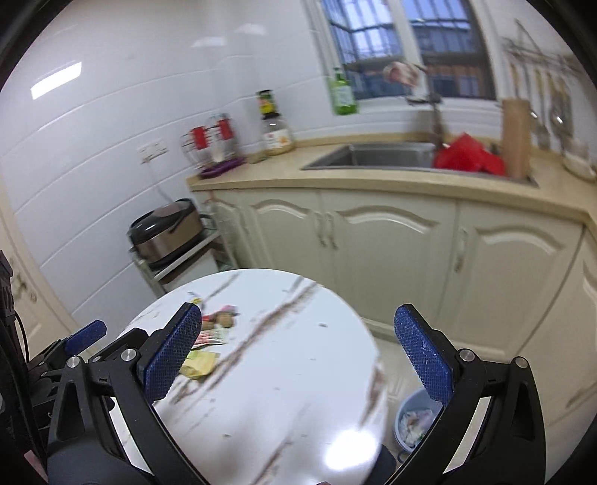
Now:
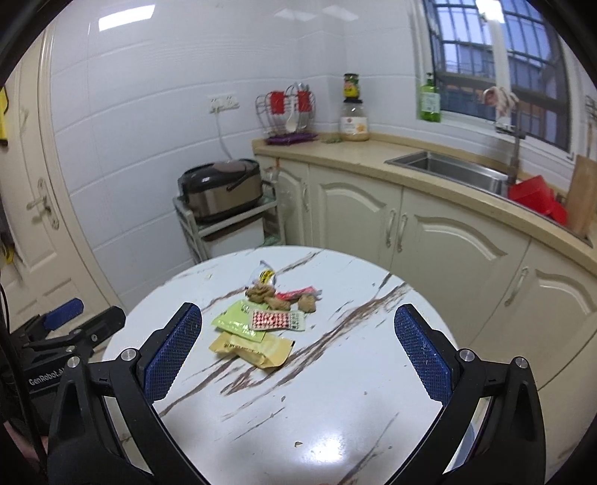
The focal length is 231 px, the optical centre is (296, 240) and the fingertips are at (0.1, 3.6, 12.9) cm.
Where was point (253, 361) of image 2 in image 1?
[188, 374]
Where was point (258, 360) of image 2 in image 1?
[189, 373]
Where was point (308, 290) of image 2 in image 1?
[225, 308]
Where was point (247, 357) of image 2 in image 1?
[184, 372]
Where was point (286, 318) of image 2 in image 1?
[210, 335]
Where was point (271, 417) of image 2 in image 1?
[205, 417]
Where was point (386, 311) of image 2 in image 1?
[296, 313]
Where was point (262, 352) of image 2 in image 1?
[194, 366]
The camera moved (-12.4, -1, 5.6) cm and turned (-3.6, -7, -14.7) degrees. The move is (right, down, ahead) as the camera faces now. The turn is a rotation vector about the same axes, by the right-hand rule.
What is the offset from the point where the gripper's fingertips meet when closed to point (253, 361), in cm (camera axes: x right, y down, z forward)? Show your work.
Match in image 1: (188, 374)
Lens distortion: too large to triangulate
Estimated depth ≈ 26.9 cm
Right of the camera ≈ -5.6 cm
Down from the camera ≈ 15.8 cm
Offset = (right, down, depth) - fingertips = (-5.6, 15.8, 26.9) - (0.1, 3.6, 12.9) = (-5.7, 12.2, 14.0) cm
Between the fingers? no
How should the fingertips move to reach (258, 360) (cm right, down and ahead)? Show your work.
Match in image 1: (189, 373)
Lens distortion: too large to triangulate
Estimated depth ≈ 26.7 cm
Right of the camera ≈ -4.9 cm
Down from the camera ≈ 15.5 cm
Offset = (right, down, depth) - fingertips = (-4.9, 15.5, 26.7) - (0.1, 3.6, 12.9) = (-5.0, 11.9, 13.8) cm
Between the fingers? no
